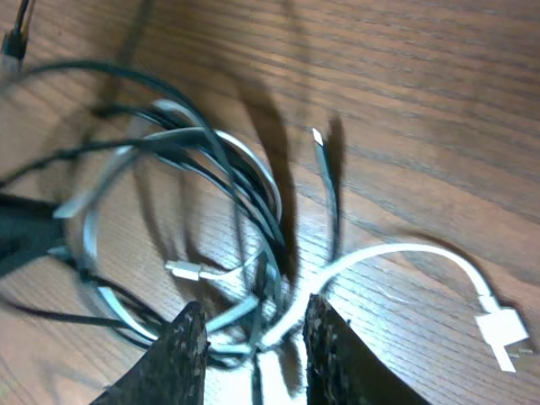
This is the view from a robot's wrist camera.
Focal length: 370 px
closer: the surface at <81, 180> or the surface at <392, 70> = the surface at <392, 70>
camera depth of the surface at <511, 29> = 167 millimetres
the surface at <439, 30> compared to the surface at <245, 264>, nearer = the surface at <439, 30>
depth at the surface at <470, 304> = 182 millimetres
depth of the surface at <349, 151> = 198 millimetres
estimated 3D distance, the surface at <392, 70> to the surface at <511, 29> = 50 millimetres
